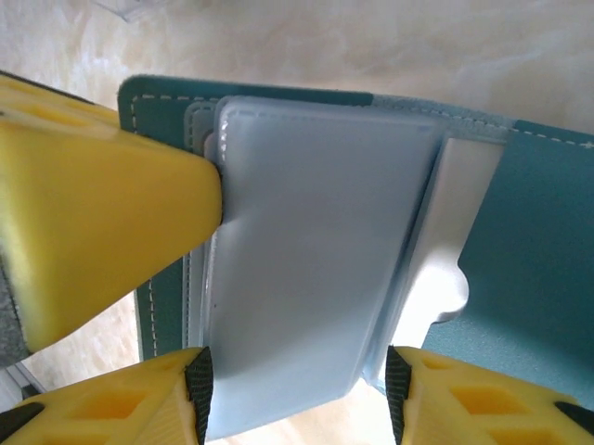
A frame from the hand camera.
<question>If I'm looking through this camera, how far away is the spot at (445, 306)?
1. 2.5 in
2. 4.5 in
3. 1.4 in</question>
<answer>2</answer>
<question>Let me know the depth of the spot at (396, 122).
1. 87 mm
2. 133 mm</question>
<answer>1</answer>
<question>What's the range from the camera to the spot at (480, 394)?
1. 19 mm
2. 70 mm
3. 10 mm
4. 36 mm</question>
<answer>2</answer>
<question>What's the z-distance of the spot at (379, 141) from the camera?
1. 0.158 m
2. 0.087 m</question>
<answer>2</answer>
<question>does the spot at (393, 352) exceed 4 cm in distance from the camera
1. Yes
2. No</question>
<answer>1</answer>
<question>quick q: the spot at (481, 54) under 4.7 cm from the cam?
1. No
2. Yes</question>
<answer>1</answer>
